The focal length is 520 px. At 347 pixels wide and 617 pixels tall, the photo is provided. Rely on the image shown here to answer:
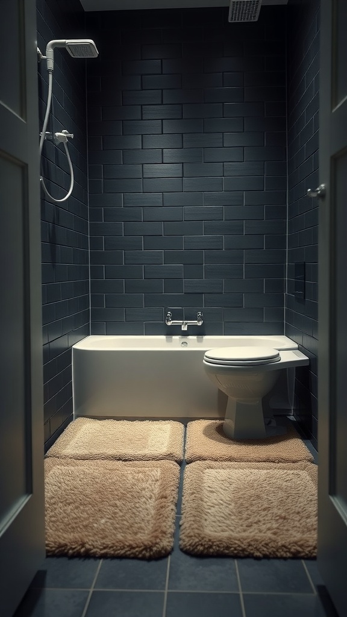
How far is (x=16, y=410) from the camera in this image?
5.32ft

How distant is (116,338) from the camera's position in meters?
4.18

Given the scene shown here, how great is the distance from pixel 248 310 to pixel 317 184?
1334 mm

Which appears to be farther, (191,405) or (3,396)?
(191,405)

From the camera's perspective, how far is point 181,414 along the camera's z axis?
3.73 meters

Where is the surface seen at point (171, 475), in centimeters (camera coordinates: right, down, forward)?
(-1, 86, 269)

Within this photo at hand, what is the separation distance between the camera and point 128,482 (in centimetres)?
261

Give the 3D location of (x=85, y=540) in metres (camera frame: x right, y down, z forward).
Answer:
(-0.35, 0.92, 2.06)

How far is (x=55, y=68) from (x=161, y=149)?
1098mm

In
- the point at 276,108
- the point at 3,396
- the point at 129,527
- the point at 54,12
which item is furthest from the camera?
the point at 276,108

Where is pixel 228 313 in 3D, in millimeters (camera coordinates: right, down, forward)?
(442, 37, 4219)

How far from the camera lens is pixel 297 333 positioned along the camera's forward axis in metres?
3.68

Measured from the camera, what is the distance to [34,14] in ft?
5.68

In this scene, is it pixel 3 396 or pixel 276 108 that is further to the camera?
pixel 276 108

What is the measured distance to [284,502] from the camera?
2375 millimetres

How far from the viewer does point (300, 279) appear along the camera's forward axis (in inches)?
139

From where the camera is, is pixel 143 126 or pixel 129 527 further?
pixel 143 126

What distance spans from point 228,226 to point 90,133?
53.2 inches

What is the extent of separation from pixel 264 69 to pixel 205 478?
10.4 ft

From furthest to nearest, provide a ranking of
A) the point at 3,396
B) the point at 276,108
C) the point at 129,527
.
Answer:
the point at 276,108, the point at 129,527, the point at 3,396

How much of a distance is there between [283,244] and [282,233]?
0.29 feet

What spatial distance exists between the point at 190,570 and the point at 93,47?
281 cm

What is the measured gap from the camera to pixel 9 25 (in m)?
1.52
